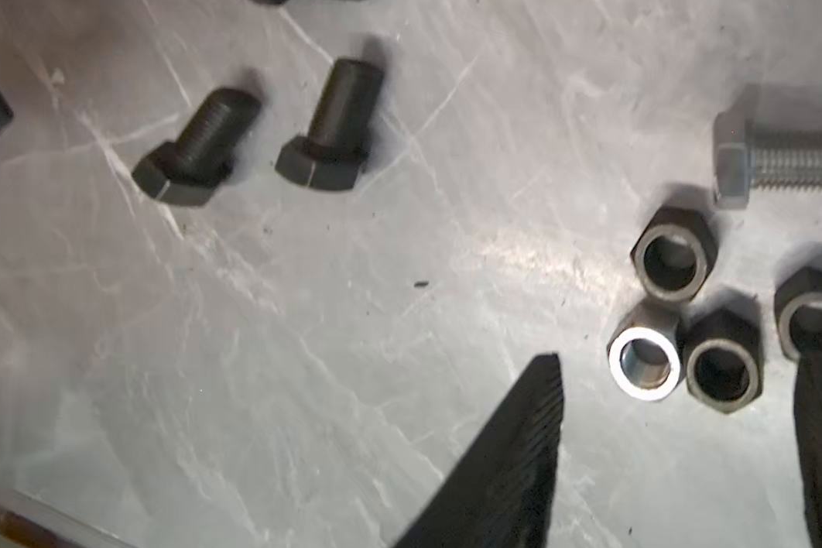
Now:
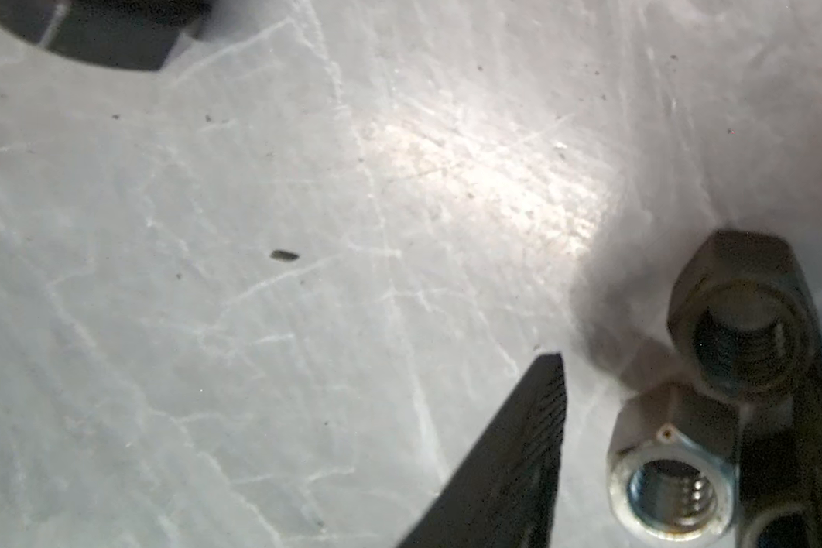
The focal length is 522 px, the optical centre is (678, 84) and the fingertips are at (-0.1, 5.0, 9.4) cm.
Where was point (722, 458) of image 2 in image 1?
[666, 331]
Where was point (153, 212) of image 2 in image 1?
[351, 278]
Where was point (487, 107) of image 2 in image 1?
[509, 170]
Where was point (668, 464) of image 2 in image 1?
[638, 346]
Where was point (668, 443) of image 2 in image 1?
[633, 331]
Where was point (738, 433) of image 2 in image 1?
[683, 321]
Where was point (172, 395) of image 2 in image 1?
[372, 392]
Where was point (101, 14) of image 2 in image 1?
[328, 165]
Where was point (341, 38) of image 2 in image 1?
[432, 153]
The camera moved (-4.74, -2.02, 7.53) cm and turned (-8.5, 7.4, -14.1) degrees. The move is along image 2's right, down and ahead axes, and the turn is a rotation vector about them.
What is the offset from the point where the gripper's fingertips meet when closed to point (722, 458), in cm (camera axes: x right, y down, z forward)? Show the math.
Same point in image 1: (666, 331)
Lens distortion: small
Corrected for the turn = (666, 331) rotated by (8.5, -7.4, 14.1) degrees = (552, 228)
Disparity in y = 228 - 458 = -230 px
Pixels from centre = 228 - 84 = 144 px
Depth = (focal length * move down - pixels from centre * move ahead) / disparity = (522 * (-2.02) - 144 * 7.53) / (-230) = (-1054.44 - 1084.32) / (-230) = -2138.76 / (-230) = 9.3 cm
Right of the camera ~ 0.8 cm
Down from the camera ~ 6.2 cm
Offset = (right, down, depth) - fingertips = (0.8, 6.2, 9.3) - (-0.1, 5.0, 9.4) = (0.9, 1.2, -0.1) cm
Between the fingers? yes
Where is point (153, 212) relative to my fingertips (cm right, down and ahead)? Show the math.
Same point in image 1: (351, 278)
Lens distortion: small, but non-square pixels can throw off triangulation
Depth by eye ~ 11.1 cm
Right of the camera = (x - centre x) * depth / focal length = (153 - 678) * 11.1 / 522 = -11.2 cm
Down from the camera = (y - centre y) * depth / focal length = (212 - 84) * 11.1 / 522 = 2.7 cm
Offset = (right, down, depth) - fingertips = (-11.2, 2.7, 11.1) - (-0.1, 5.0, 9.4) = (-11.1, -2.3, 1.7) cm
Between the fingers? no
